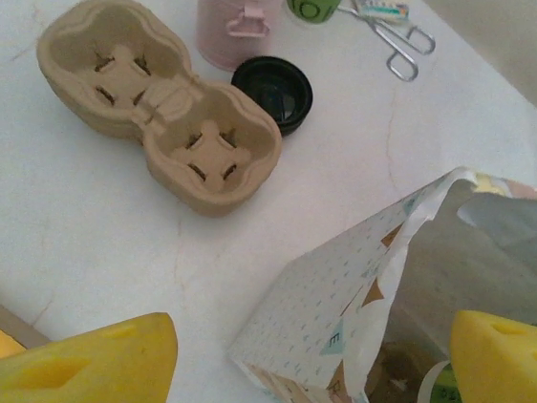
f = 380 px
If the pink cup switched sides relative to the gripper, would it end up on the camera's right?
yes
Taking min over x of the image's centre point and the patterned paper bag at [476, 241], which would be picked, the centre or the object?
the centre
